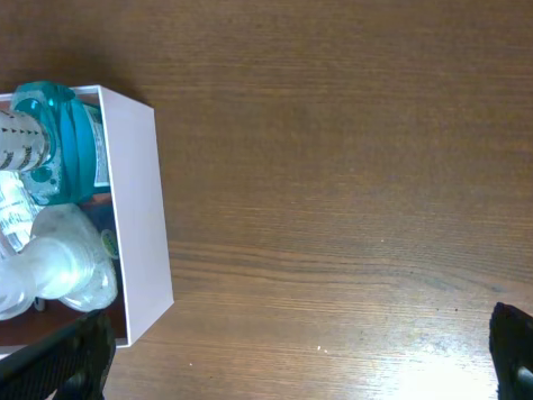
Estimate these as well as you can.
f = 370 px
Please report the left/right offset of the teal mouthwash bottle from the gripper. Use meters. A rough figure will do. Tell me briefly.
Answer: Looks like 0.14 m to the left.
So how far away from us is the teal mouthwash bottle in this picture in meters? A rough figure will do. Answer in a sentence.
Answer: Its depth is about 0.20 m.
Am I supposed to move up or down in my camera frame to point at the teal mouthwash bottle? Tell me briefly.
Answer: Up, in its own frame.
